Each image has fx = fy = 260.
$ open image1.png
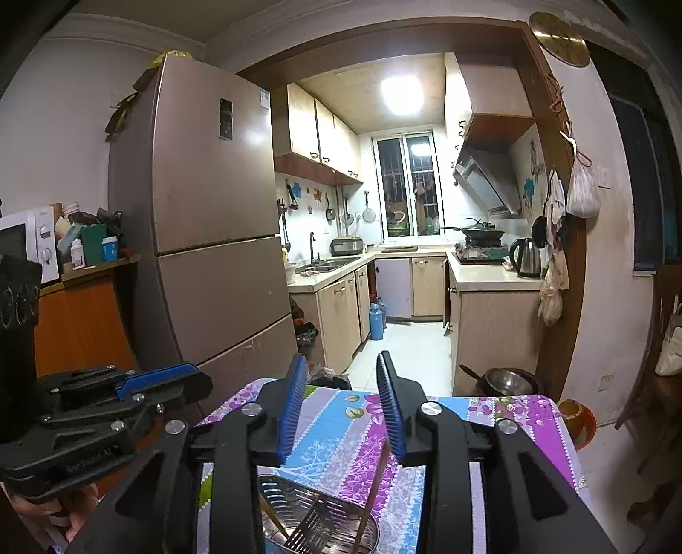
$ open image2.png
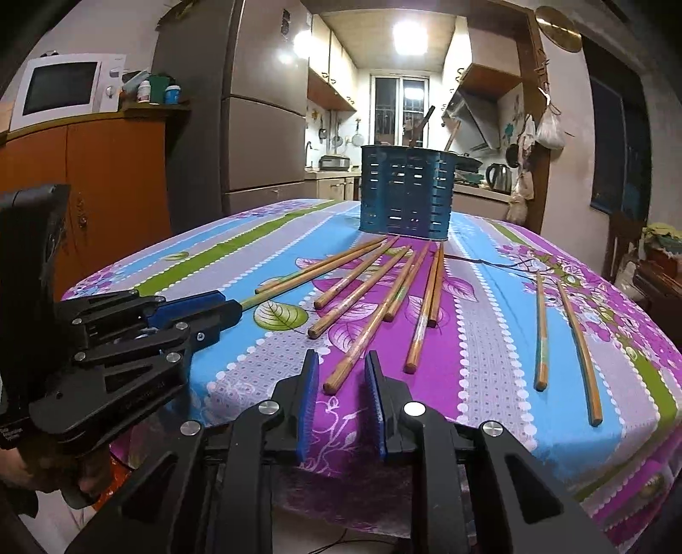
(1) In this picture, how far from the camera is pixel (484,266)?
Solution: About 0.284 metres.
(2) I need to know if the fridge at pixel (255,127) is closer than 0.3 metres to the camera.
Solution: No.
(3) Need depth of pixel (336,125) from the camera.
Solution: About 2.994 metres.
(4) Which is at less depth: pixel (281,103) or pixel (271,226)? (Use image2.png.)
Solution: Pixel (271,226).
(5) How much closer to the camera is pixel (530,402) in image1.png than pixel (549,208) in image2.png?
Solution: 0.615 metres.
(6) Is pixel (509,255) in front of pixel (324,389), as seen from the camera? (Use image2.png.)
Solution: No.
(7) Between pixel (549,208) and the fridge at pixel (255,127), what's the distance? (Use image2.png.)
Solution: About 1.471 metres.
